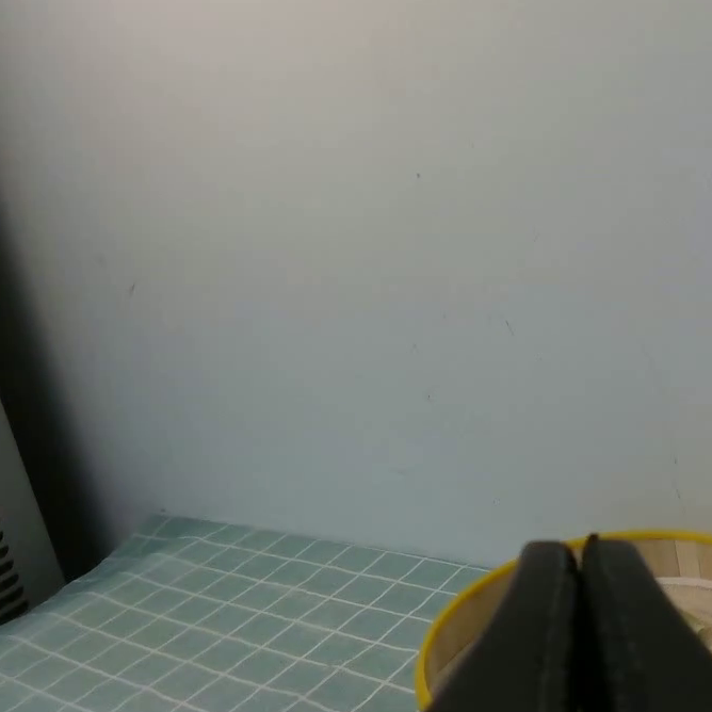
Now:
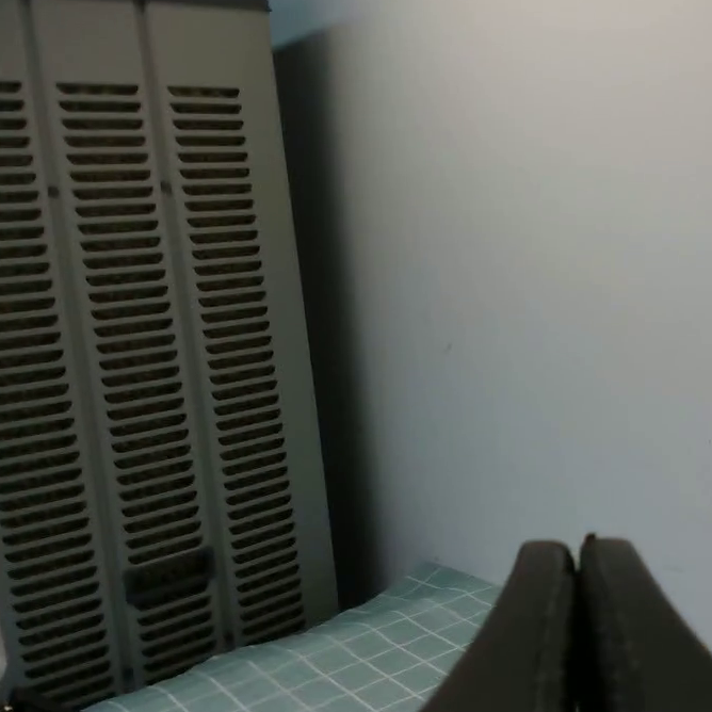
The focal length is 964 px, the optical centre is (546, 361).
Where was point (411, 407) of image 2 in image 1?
[105, 359]
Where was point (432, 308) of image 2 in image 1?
[105, 251]
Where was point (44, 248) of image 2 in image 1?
out of view
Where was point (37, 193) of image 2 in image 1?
out of view
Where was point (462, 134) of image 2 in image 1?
[99, 57]
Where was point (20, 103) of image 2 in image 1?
out of view
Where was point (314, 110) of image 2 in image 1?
out of view
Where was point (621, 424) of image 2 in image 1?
[327, 343]
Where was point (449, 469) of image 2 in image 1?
[159, 416]
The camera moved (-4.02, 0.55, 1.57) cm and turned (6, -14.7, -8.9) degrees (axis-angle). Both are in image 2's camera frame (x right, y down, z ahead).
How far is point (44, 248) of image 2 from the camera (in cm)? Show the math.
Same point in image 1: out of view, so can't triangulate
Depth by eye ~ 82.0 cm
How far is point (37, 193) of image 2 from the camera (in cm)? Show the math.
Same point in image 1: out of view, so can't triangulate
Depth by eye ~ 81.4 cm
